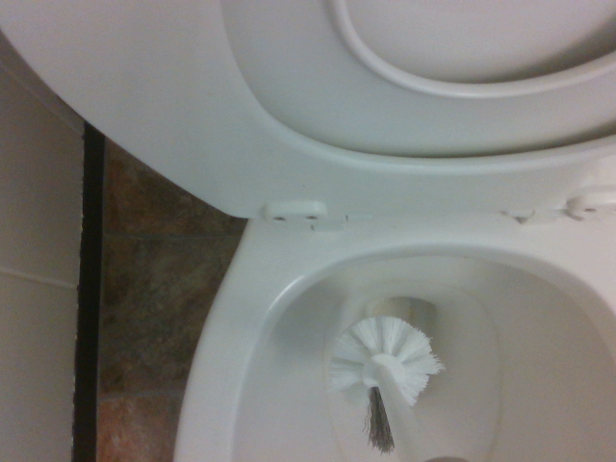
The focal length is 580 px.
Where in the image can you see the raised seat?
(289, 144)

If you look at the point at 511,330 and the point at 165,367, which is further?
the point at 165,367

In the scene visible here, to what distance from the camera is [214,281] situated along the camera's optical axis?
32.23 inches

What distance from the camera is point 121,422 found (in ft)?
2.582

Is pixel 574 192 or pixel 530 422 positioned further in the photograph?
pixel 530 422

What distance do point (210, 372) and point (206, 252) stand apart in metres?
0.432

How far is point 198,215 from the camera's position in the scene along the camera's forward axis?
2.731 ft

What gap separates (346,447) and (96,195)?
48.2 centimetres

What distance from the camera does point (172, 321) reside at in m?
0.808

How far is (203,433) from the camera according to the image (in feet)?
1.302

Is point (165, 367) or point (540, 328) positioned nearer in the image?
point (540, 328)

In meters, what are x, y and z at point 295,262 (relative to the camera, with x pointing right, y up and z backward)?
(-0.008, -0.023, -0.415)

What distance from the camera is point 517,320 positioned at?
0.517 metres

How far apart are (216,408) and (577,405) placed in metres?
0.281

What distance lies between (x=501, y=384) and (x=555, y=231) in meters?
0.196

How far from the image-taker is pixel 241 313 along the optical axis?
16.14 inches

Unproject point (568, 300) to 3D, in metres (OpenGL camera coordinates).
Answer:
(0.200, -0.054, -0.451)

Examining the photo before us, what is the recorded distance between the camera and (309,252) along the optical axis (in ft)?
1.363
